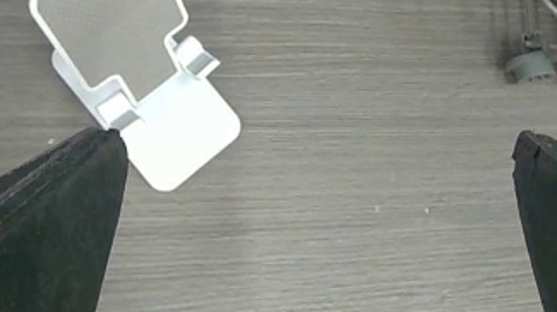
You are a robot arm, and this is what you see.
i'm wondering: would 200 millimetres forward take the fingertips past the phone stand seen at <110, 11>?
Answer:
Yep.
Does a move to the right take the gripper toward the phone stand seen at <110, 11>?
Answer:
Nope.
